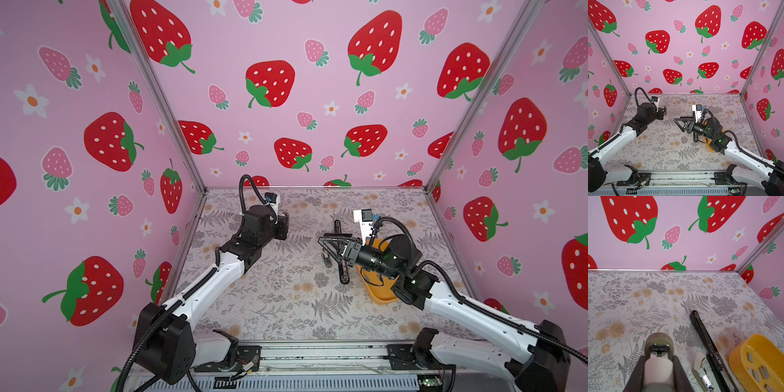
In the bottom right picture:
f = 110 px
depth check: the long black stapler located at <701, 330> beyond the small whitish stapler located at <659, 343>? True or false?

True

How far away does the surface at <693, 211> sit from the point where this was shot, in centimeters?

43.1 cm

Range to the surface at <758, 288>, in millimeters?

784 mm

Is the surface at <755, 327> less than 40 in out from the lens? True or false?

True

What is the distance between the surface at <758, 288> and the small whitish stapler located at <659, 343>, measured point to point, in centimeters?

82.2 cm

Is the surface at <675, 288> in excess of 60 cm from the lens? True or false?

False

